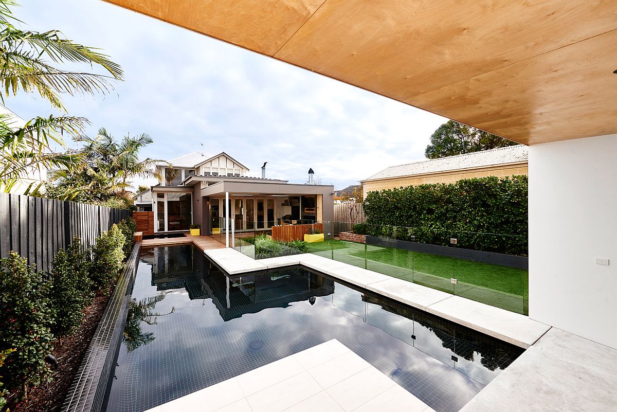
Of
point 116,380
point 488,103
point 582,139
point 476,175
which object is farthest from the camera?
point 476,175

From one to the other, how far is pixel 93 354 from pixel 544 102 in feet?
19.6

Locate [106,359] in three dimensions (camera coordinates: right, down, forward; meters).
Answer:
(-2.64, 2.01, 3.42)

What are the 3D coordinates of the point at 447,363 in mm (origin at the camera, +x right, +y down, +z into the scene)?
(1949, 2205, 3656)

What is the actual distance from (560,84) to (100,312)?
7280 mm

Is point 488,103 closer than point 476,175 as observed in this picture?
Yes

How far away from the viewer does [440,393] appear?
3021mm

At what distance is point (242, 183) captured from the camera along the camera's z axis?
11617 mm

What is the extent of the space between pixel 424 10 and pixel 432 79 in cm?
86

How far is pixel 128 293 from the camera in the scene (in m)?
6.26

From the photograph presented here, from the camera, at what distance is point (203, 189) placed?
14.9m

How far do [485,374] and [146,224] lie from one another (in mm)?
19661

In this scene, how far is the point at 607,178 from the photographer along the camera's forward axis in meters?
3.69

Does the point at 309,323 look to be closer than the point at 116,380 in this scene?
No

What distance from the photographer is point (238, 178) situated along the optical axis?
64.4ft

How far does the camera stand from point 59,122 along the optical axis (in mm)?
3795

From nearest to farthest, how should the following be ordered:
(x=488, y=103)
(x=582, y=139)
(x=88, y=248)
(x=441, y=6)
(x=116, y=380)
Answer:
(x=441, y=6) → (x=488, y=103) → (x=116, y=380) → (x=582, y=139) → (x=88, y=248)

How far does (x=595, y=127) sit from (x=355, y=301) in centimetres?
488

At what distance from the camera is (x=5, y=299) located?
2.42 m

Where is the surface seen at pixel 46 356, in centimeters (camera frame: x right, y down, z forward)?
(-252, 144, 251)

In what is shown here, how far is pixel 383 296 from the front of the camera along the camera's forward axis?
19.7 ft

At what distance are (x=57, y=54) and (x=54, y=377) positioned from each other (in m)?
3.86
